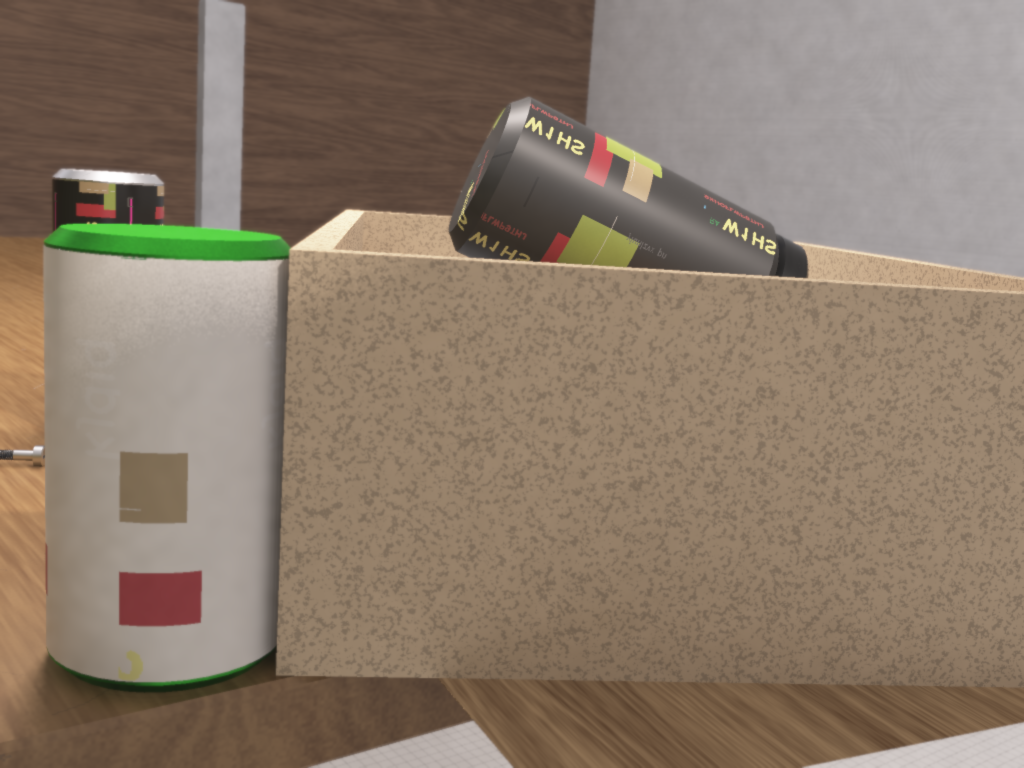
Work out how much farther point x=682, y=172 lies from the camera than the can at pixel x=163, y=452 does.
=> 409.5 cm
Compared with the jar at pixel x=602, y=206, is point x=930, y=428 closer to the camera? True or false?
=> True
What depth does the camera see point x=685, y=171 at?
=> 436.6 cm
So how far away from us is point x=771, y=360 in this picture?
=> 31.0 cm
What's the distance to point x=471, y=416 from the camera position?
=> 30.4 cm
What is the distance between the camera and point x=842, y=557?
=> 32.3 cm
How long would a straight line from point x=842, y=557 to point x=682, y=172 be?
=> 419.1 cm
